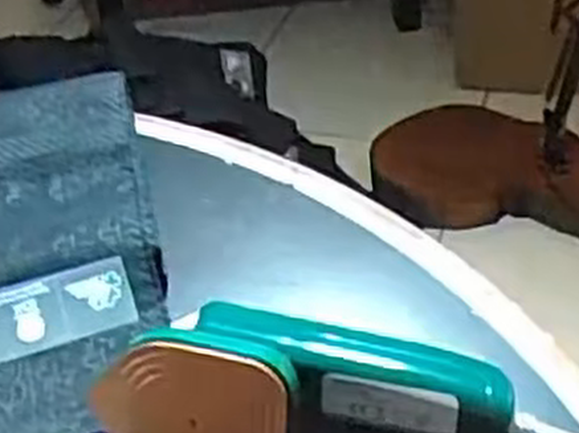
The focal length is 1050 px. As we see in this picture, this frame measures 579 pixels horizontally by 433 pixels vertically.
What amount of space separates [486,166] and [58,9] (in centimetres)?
109.0

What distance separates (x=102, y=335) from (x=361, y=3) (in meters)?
1.450

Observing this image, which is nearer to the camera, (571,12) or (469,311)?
(469,311)

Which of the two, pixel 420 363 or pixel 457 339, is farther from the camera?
pixel 457 339

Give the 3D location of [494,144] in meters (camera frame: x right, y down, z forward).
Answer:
(0.290, -0.101, 1.466)

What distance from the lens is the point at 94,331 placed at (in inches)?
22.59

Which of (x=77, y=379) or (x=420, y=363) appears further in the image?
(x=77, y=379)

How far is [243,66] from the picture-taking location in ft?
4.485

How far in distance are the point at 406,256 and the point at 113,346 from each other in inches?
6.93

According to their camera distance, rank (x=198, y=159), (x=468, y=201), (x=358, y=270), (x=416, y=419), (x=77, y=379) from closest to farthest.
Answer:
(x=416, y=419) → (x=77, y=379) → (x=358, y=270) → (x=198, y=159) → (x=468, y=201)

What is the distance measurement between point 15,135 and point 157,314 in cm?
17.0

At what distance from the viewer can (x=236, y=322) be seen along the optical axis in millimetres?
528

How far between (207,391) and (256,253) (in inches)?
6.65

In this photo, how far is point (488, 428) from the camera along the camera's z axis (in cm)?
49.1

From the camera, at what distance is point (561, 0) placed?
4.779 ft

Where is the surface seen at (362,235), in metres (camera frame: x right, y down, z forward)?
(0.044, 0.011, 0.636)

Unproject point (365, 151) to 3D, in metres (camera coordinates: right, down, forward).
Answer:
(0.106, -0.091, 1.468)

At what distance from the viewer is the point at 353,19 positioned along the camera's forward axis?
1.977m

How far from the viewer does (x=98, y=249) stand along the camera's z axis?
586 millimetres

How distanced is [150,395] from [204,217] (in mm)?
181

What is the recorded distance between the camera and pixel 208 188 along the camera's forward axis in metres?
0.667

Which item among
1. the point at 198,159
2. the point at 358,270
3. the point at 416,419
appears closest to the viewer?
the point at 416,419

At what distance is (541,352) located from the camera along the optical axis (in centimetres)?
55.6
